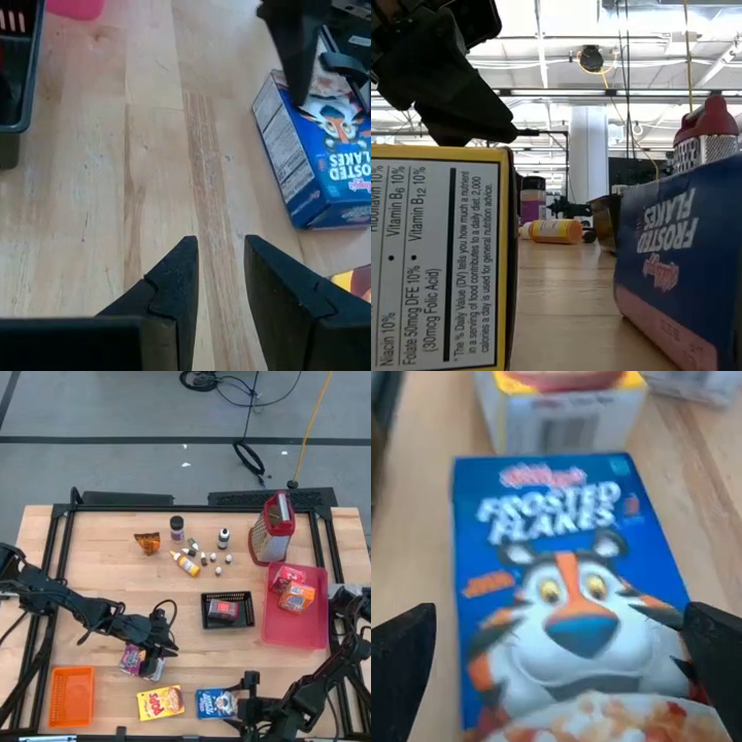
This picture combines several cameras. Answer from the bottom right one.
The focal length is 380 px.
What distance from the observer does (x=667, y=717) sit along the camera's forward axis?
93mm

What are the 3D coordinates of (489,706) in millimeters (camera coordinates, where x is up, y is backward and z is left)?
(-36, -89, 16)

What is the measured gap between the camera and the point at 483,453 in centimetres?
19.8

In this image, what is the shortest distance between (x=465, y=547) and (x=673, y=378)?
0.635 ft

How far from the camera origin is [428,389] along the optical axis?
8.88 inches

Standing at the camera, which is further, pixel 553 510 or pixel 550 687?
pixel 553 510

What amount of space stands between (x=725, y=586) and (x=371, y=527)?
0.157 m

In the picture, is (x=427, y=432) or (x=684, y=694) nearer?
(x=684, y=694)

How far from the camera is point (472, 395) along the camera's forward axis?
0.744ft

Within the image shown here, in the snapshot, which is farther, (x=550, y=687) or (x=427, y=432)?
(x=427, y=432)

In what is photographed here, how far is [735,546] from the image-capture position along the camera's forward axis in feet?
0.603

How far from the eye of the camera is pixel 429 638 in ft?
0.320

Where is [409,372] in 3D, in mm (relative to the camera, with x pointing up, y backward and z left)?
(118, -233, 94)

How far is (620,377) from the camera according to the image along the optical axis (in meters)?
0.182

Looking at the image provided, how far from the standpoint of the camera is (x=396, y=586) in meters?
0.147

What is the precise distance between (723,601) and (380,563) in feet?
0.473

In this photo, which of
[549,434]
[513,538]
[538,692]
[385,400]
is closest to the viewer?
[538,692]

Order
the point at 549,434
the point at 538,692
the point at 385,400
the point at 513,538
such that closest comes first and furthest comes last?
the point at 538,692
the point at 513,538
the point at 549,434
the point at 385,400

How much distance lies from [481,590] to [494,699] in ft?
0.101

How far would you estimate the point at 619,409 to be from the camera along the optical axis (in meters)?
0.187

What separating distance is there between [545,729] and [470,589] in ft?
0.140

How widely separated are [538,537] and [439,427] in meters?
0.125

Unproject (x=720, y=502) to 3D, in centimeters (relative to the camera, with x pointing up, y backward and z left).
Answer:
(2.7, -20.0, -8.2)
